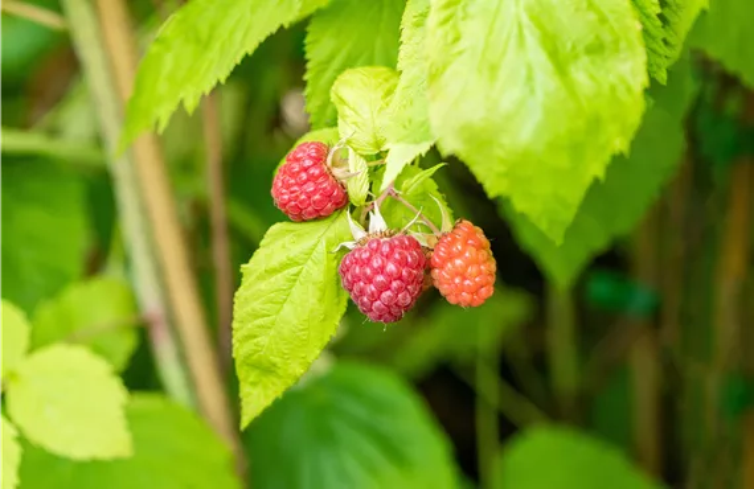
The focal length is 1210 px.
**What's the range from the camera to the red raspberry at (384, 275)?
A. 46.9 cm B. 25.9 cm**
B.

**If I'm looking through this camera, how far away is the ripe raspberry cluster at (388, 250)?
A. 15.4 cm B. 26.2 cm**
B.

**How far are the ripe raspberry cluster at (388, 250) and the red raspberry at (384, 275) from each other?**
0.6 cm.

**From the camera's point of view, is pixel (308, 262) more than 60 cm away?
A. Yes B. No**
B.

